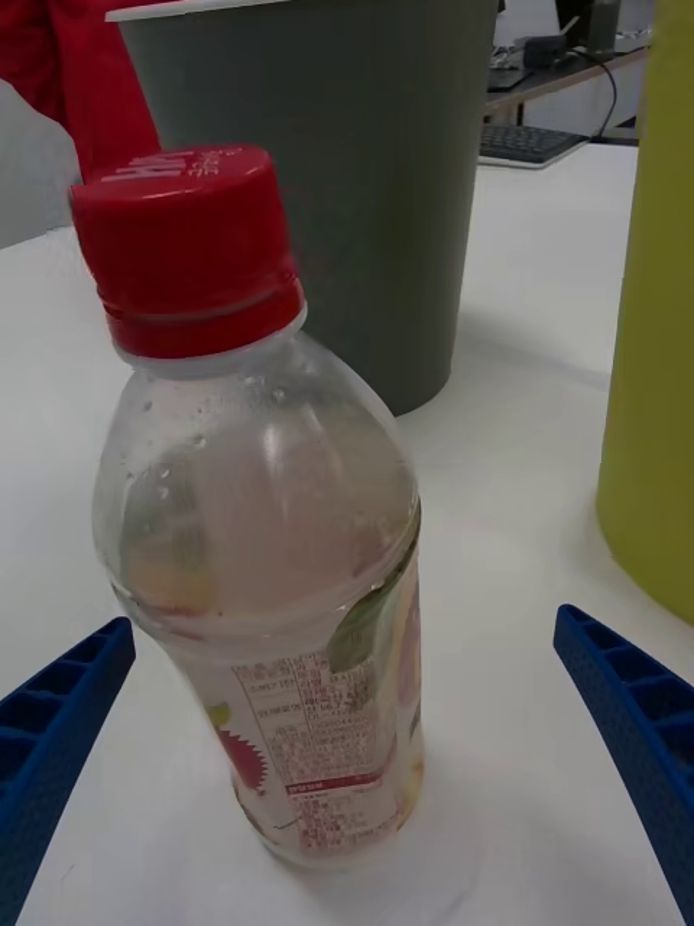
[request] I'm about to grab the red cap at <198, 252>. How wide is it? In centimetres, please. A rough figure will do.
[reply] I'd say 3 cm.
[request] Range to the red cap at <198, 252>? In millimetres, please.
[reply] Estimated at 76 mm.
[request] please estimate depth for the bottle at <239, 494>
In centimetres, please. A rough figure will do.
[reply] Close to 9 cm.
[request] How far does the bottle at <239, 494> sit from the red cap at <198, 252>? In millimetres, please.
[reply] My estimate is 37 mm.
